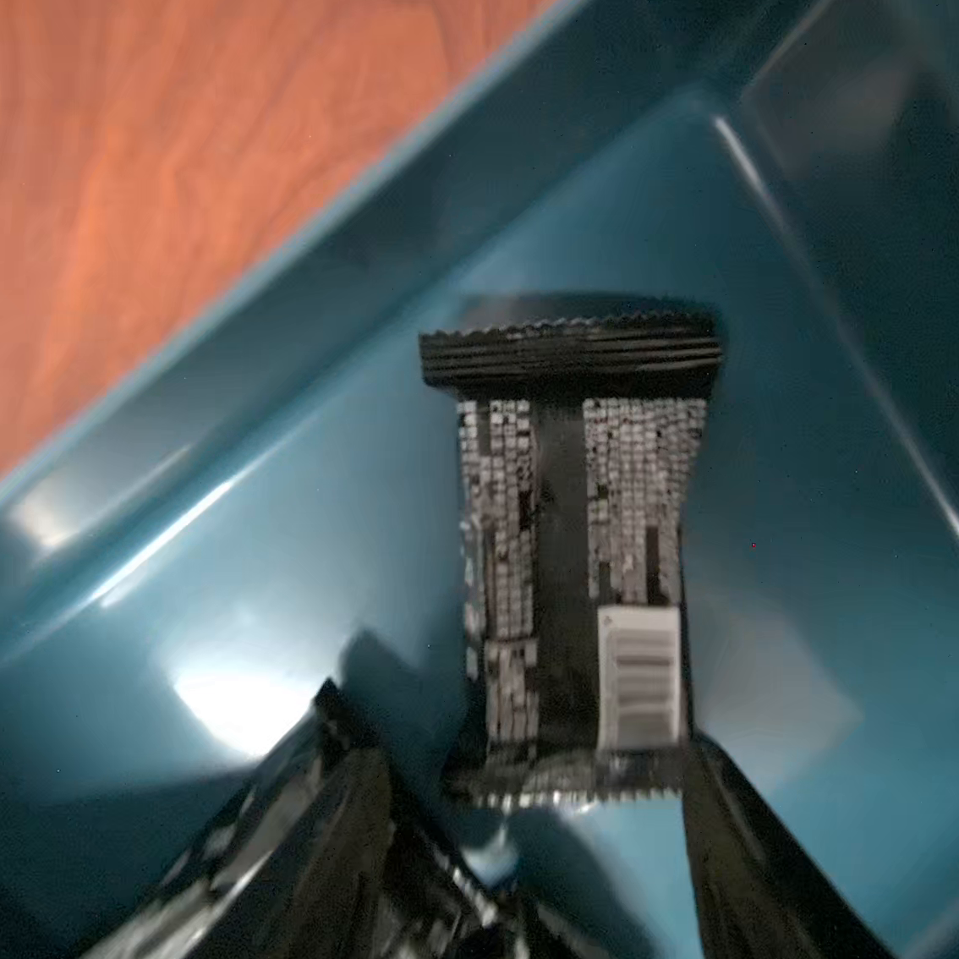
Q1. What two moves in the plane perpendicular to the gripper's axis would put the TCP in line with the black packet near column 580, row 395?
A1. 0.5 cm to the right and 5.1 cm up

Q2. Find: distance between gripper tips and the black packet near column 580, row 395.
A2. About 6.4 cm

